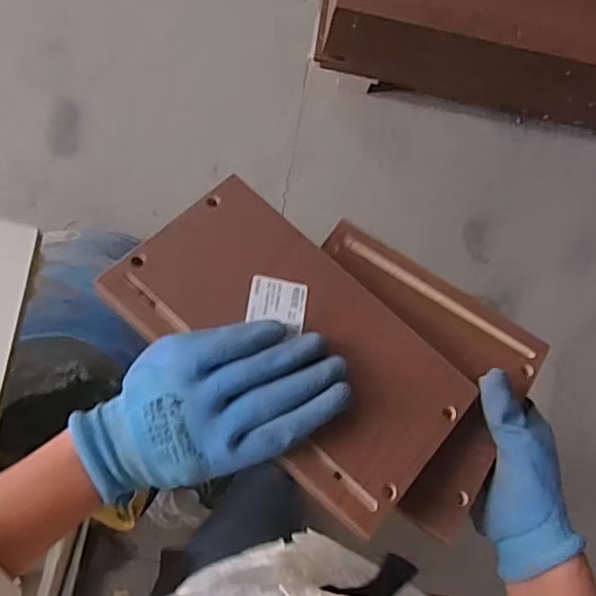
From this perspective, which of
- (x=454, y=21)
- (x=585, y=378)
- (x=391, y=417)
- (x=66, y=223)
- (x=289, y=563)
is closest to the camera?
(x=391, y=417)

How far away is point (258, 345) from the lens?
14.43 inches

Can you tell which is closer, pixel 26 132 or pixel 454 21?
pixel 26 132

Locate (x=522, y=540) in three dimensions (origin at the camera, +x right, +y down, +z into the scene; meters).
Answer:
(0.162, 0.175, 0.393)

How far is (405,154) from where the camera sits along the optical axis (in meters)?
1.592

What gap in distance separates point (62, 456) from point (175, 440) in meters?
0.082

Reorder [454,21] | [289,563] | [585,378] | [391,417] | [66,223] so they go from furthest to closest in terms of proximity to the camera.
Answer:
[454,21]
[585,378]
[66,223]
[289,563]
[391,417]

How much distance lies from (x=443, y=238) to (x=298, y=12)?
0.764 meters

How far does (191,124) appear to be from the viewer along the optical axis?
1.574 meters

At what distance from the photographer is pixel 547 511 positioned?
1.260ft

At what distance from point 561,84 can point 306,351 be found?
1.421 metres

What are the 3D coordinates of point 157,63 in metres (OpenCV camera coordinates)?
(-0.368, -0.609, 1.566)

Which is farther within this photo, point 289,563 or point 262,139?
point 262,139

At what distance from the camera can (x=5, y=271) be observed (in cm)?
59.2

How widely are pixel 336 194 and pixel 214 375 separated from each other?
1304mm

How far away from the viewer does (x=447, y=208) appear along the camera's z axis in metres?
1.576

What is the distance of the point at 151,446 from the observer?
351 mm

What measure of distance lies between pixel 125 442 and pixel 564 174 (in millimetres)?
1552

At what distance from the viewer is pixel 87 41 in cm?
151.6

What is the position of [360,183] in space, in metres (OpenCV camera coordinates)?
(0.175, -0.312, 1.621)

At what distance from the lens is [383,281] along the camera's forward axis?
0.474 m

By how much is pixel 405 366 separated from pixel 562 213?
4.573 ft

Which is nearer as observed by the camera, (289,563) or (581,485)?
(289,563)
